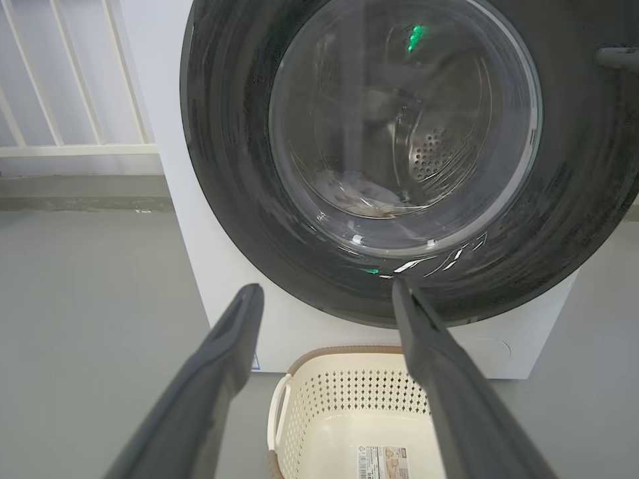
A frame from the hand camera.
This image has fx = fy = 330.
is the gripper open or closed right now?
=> the gripper is open.
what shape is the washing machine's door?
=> round
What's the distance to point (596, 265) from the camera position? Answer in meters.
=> Close to 0.869 meters.
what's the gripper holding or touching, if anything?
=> nothing
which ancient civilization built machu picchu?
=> the inca
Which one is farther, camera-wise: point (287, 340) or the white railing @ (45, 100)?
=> The white railing @ (45, 100), by depth.
